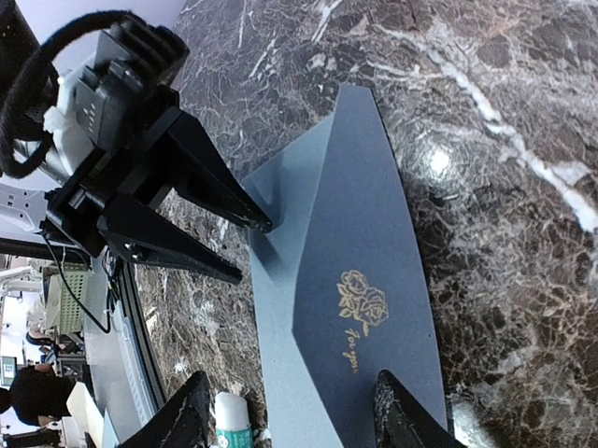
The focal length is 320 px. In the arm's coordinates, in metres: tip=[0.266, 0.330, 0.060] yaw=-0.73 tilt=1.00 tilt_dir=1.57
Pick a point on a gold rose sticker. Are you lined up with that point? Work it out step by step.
Gold rose sticker: at (364, 303)
Spot straight below the gripper: (375, 362)
Gap right in the image ~ 0.011 m (measured parallel to the ground, though from here the point appears left of the landing spot)
Gap up in the image ~ 0.027 m
Image right, in the arm's axes = (cos(yaw), sin(yaw)) = (cos(-0.73), sin(-0.73)) = (0.745, -0.667)
Image up, in the arm's axes = (-sin(yaw), cos(yaw)) = (0.667, 0.745)
Move = gap right * image right + gap up * image up = 0.011 * (0.745, -0.667) + 0.027 * (0.667, 0.745) = (0.026, 0.013) m
New position = tip + move = (0.266, 0.330) + (0.026, 0.013) = (0.292, 0.343) m
Distance to move = sqrt(0.026**2 + 0.013**2) = 0.029 m
Lined up (within 0.02 m)? 0.029 >= 0.02, so no
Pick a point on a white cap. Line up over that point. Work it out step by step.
White cap: at (231, 406)
Spot straight below the gripper: (375, 362)
Gap right in the image ~ -0.094 m
Gap up in the image ~ -0.041 m
Image right, in the arm's axes = (cos(yaw), sin(yaw)) = (cos(-0.73), sin(-0.73)) = (0.745, -0.667)
Image up, in the arm's axes = (-sin(yaw), cos(yaw)) = (0.667, 0.745)
Move = gap right * image right + gap up * image up = -0.094 * (0.745, -0.667) + (-0.041) * (0.667, 0.745) = (-0.097, 0.032) m
New position = tip + move = (0.266, 0.330) + (-0.097, 0.032) = (0.169, 0.362) m
Distance to move = sqrt((-0.097)**2 + 0.032**2) = 0.102 m
Lined up already (within 0.02 m)? 0.102 >= 0.02, so no
